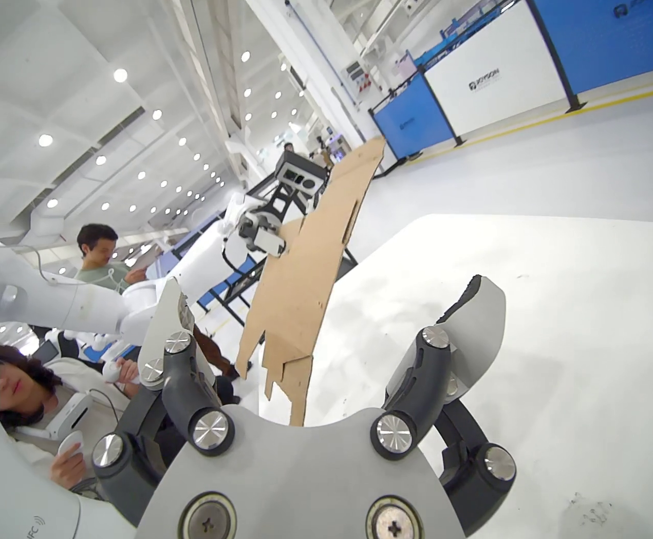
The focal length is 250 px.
What's the range from the camera to the spot at (353, 337)? In inches, please. Digits only.
18.4
how far away is the spot at (454, 87) from the camera in this shot
In inches, please. Digits only.
109.5
Of the spot at (111, 79) and the spot at (548, 463), which one is farther from the camera?
spot at (111, 79)
